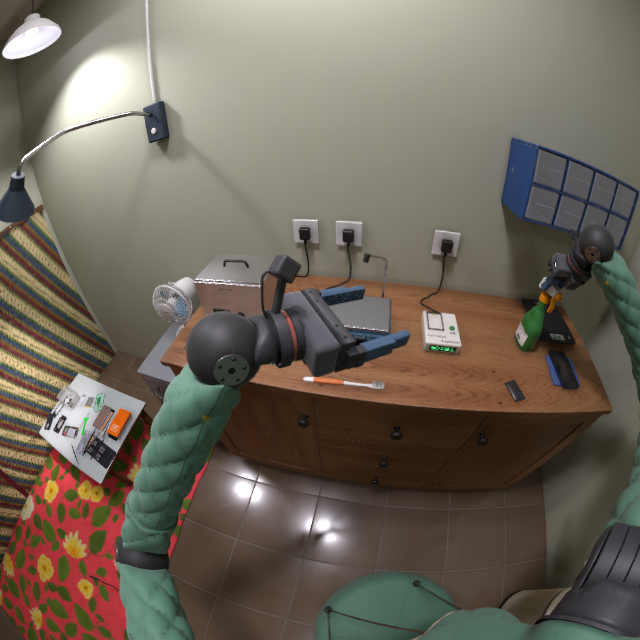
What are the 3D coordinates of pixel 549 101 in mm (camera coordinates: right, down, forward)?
(629, -599, 406)

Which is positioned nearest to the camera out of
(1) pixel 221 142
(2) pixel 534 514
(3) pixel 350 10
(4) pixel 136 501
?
(4) pixel 136 501

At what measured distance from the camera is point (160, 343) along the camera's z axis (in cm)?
112.7

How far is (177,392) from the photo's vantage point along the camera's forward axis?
277mm

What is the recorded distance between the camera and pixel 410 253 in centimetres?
85.1

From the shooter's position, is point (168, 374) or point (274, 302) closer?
point (274, 302)

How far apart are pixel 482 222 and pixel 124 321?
1.96 metres

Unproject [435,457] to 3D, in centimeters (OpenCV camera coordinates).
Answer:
(37.1, 44.1, 77.1)

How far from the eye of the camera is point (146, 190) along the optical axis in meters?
0.87

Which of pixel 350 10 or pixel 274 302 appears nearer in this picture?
pixel 274 302

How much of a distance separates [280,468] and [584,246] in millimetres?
1389

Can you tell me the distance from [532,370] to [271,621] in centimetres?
132.1

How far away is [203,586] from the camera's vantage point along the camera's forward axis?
0.73 meters

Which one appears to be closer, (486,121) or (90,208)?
(486,121)

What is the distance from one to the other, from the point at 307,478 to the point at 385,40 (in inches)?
64.12

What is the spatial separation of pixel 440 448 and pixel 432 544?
1.990ft

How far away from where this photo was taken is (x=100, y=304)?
1.46 metres

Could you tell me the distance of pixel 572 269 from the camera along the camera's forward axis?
0.43m

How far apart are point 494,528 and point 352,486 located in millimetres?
730

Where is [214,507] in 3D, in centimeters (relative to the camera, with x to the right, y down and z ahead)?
(-49.0, 87.1, 103.2)

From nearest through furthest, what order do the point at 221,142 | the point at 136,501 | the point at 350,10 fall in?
1. the point at 136,501
2. the point at 350,10
3. the point at 221,142

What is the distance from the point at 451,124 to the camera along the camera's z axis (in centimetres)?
55.9

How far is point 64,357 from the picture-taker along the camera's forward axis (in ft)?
4.26
